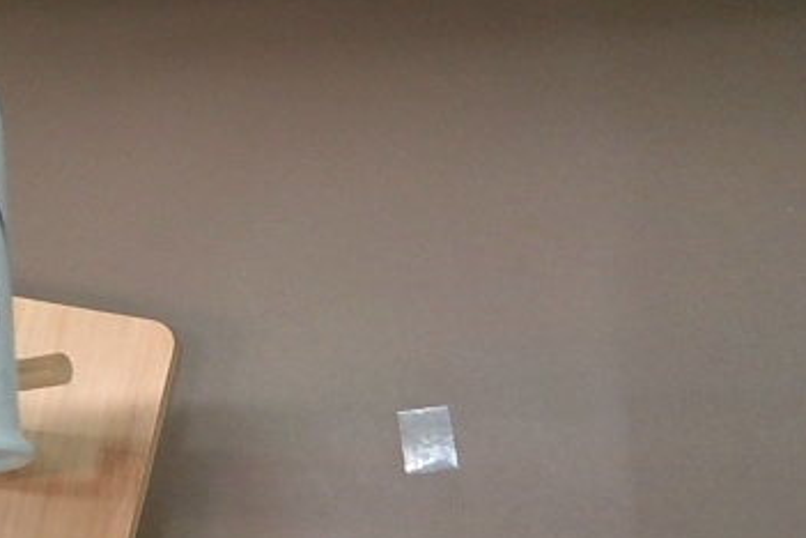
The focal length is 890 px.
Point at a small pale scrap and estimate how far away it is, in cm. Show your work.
Position in the image: (428, 440)
Edges: (424, 408), (431, 469)
Apparent span = √((431 - 424)² + (469 - 408)²) = 61 px
True span ≈ 2.9 cm
Distance from the camera = focal length × true span / apparent span = 890 × 2.9 / 61 = 42.3 cm
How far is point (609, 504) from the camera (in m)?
0.402
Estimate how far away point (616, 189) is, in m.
0.443
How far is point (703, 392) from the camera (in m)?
0.413
